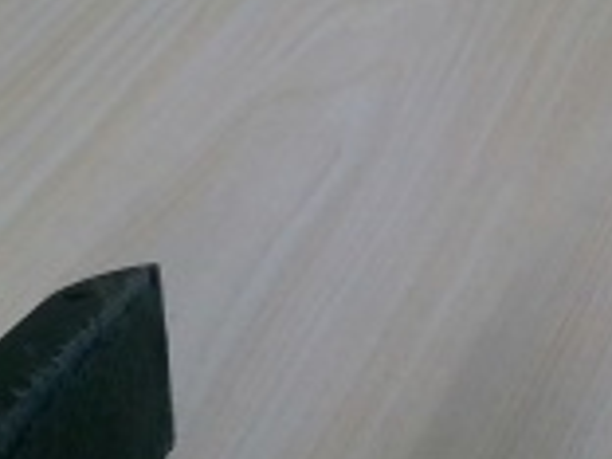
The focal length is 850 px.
Range to the point at column 457, row 296? Tell me briefly.
From the lens, the point at column 457, row 296 is about 8.0 in away.

Please give distance of the point at column 198, row 21 from the point at column 555, row 123. Tell me briefly.
The point at column 198, row 21 and the point at column 555, row 123 are 4.1 in apart.

How far away does the point at column 288, row 9 sit from the point where this was shot? Tell me briefly.
The point at column 288, row 9 appears at a camera distance of 9.9 in.

Depth of the point at column 496, row 433 from the viewer? Tell me briefly.
The point at column 496, row 433 is at a depth of 7.4 in.

